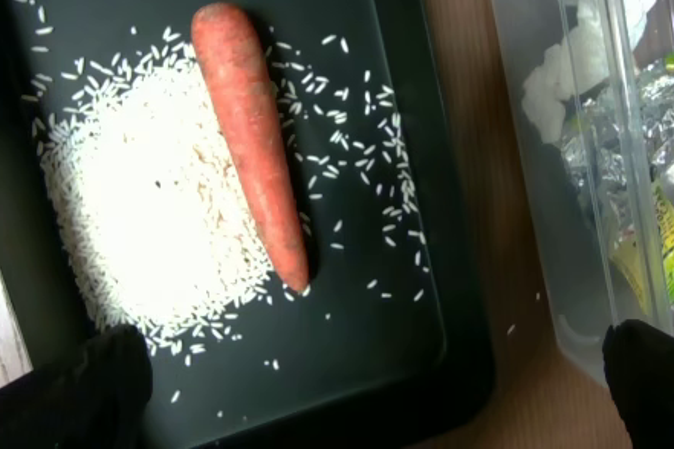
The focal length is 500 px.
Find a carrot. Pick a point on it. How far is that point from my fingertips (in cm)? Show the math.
Where the fingertips would meet: pixel (368, 351), depth ≈ 9.5 cm
Carrot: pixel (225, 37), depth ≈ 21.5 cm
Forward = object depth − fingertip depth = 21.5 − 9.5 = 12.0 cm
Right of the fingertips ≈ -6.4 cm
Down from the fingertips ≈ -9.4 cm
Distance = √(forward² + right² + down²) = √(12.0² + (-6.4)² + (-9.4)²) = 16.5 cm
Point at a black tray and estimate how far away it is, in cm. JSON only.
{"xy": [381, 381], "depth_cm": 26.7}
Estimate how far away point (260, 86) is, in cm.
22.2
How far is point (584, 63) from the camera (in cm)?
20.9
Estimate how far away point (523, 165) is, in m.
0.276
